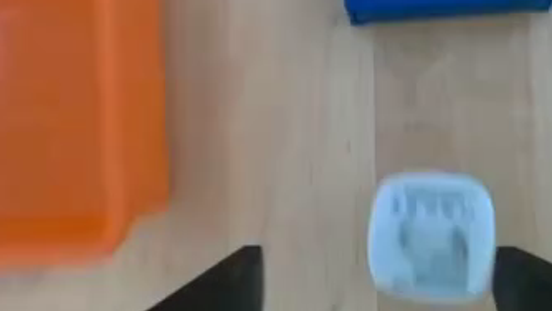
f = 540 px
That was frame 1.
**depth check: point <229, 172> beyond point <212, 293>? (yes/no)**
yes

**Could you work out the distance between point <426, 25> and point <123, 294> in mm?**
127 mm

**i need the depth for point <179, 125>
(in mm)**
176 mm

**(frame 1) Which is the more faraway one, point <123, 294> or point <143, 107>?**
point <123, 294>

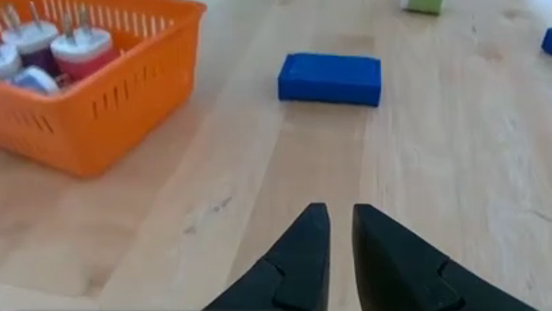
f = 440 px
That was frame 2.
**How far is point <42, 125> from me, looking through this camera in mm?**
199 mm

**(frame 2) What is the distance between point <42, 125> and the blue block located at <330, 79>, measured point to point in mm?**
152 mm

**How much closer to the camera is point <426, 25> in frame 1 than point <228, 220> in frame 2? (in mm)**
37 mm

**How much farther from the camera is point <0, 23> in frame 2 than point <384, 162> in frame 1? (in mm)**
119 mm

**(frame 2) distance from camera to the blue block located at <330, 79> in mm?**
259 mm

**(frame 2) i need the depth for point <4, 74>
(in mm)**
243 mm

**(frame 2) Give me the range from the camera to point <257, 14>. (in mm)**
377 mm

